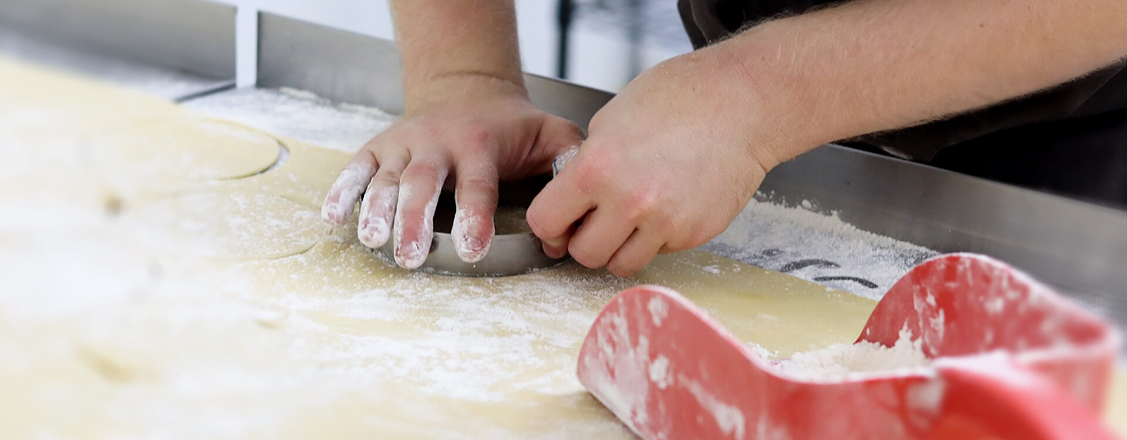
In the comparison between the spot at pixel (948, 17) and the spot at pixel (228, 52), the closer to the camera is the spot at pixel (948, 17).
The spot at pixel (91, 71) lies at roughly 37 cm from the camera.
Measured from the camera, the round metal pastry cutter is 59 cm away.
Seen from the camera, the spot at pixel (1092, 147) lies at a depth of 69 cm.
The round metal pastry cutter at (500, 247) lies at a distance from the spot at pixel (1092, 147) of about 33 cm.
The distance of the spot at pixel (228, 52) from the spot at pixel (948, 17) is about 49 cm.
